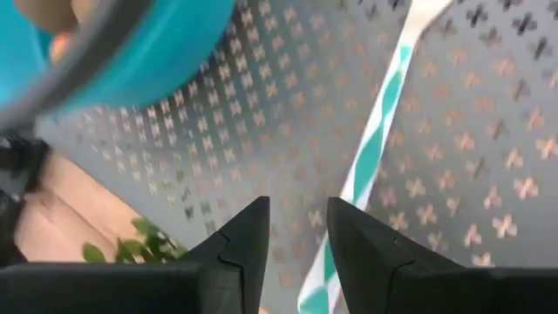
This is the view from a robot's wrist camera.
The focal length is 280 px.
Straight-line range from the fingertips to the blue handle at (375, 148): 4.2 centimetres.
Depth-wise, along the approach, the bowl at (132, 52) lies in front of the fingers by 1.3 centimetres.
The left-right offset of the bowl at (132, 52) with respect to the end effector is 6.3 centimetres left.
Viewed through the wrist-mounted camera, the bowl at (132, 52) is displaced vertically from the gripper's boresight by 5.6 centimetres up.
